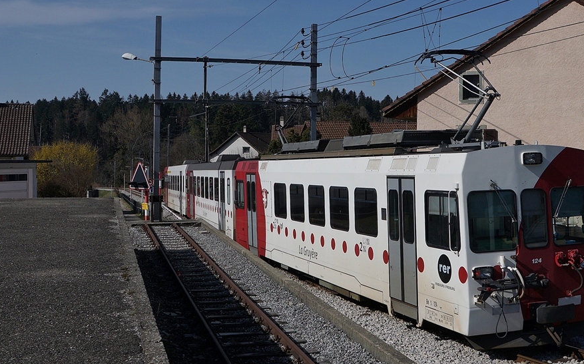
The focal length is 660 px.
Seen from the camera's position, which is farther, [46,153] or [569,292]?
[46,153]

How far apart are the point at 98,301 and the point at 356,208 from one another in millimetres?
4236

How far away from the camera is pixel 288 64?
21.5m

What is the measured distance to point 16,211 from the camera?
23.5 meters

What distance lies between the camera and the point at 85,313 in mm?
8760

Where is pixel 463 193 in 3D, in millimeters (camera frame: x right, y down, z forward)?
(2097, 147, 8039)

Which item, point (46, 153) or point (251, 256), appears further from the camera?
point (46, 153)

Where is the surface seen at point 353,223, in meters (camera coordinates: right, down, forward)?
(1.01, 0.68, 10.89)

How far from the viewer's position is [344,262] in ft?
37.2

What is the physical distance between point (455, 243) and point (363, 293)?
2.85m

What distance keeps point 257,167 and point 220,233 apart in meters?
5.74

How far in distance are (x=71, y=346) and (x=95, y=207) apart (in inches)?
795

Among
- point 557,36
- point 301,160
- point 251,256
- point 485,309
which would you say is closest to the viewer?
point 485,309

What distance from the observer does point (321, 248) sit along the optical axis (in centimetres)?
1238

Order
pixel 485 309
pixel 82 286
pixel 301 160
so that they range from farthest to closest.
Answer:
1. pixel 301 160
2. pixel 82 286
3. pixel 485 309

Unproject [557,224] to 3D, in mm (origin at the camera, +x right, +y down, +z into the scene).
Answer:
(3400, 547, 8462)

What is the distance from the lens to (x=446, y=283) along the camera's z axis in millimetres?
8277

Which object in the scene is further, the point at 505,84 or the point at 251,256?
the point at 505,84

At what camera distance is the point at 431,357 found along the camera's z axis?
8.20 m

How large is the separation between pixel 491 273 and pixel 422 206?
1.27 m

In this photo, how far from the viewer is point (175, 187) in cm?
3656

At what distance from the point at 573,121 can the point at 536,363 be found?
47.3ft

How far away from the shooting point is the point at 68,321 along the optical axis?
8.36m
